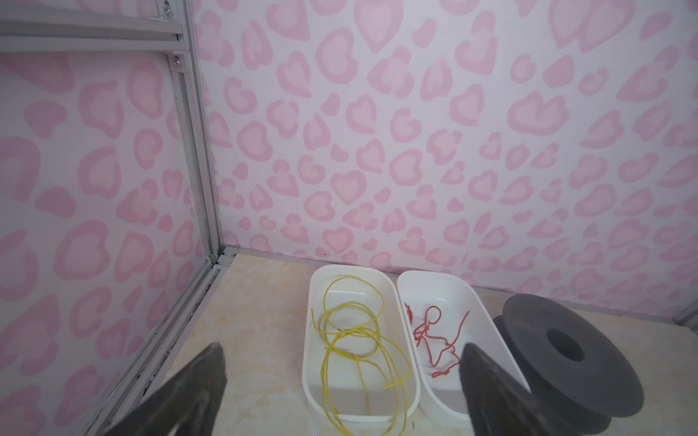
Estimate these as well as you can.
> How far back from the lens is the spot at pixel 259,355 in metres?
roughly 0.396 m
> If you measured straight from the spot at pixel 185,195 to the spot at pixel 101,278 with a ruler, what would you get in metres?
roughly 0.192 m
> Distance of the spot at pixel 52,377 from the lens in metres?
roughly 0.287 m
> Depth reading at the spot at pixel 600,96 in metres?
roughly 0.405 m
